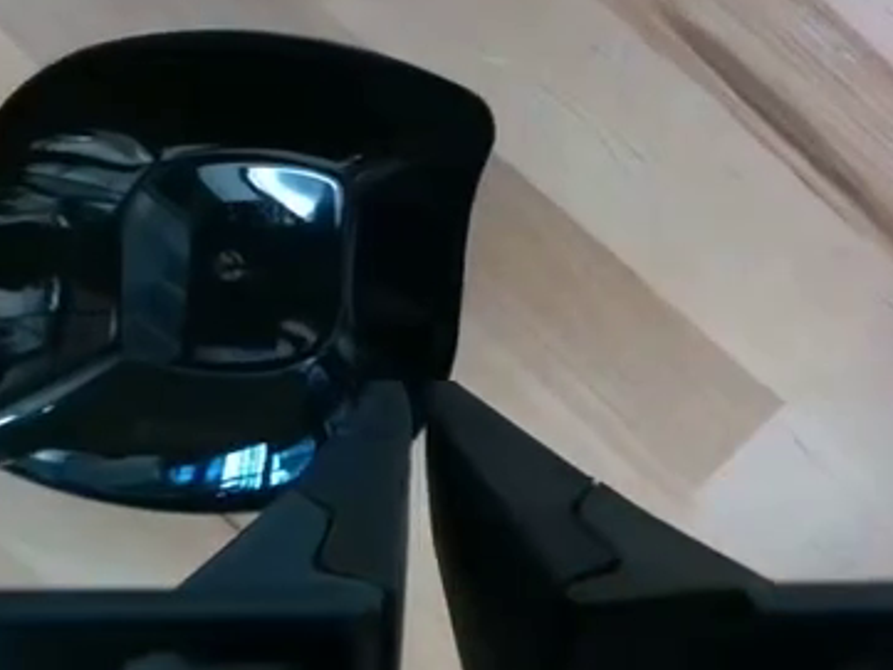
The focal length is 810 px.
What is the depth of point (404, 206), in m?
0.146
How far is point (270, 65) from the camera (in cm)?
13.6
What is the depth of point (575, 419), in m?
0.159
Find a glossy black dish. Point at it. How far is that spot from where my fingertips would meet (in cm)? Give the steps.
Where the fingertips would meet: pixel (433, 429), depth ≈ 10.9 cm
Glossy black dish: pixel (223, 179), depth ≈ 14.7 cm
Forward = object depth - fingertip depth = 14.7 - 10.9 = 3.8 cm
Right of the fingertips ≈ -3.4 cm
Down from the fingertips ≈ -3.9 cm
Total distance = sqrt(forward^2 + right^2 + down^2) = sqrt(3.8^2 + (-3.4)^2 + (-3.9)^2) = 6.4 cm
